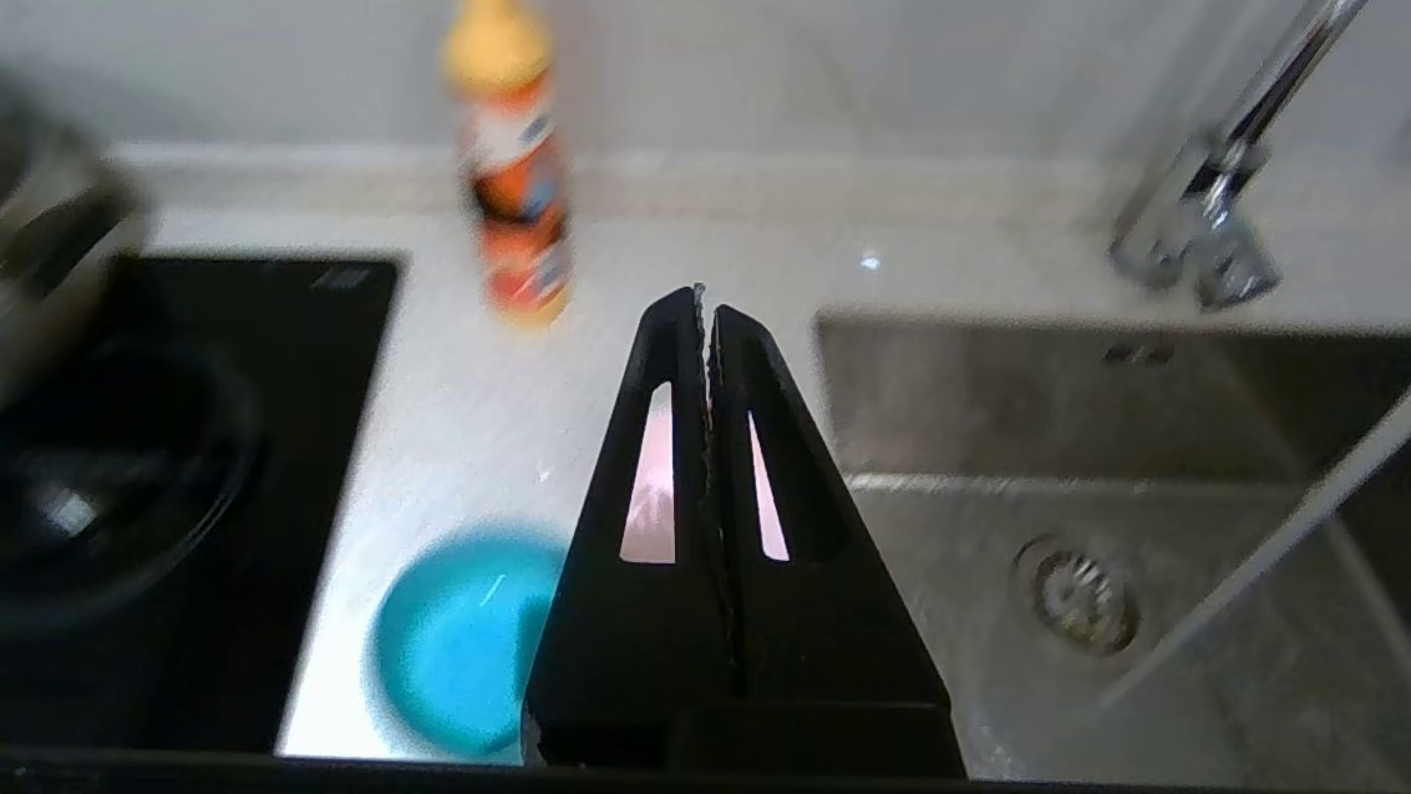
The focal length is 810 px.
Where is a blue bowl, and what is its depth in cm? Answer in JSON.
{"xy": [462, 640], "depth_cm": 41.6}
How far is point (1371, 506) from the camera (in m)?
0.666
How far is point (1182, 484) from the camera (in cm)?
69.5
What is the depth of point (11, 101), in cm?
53.5
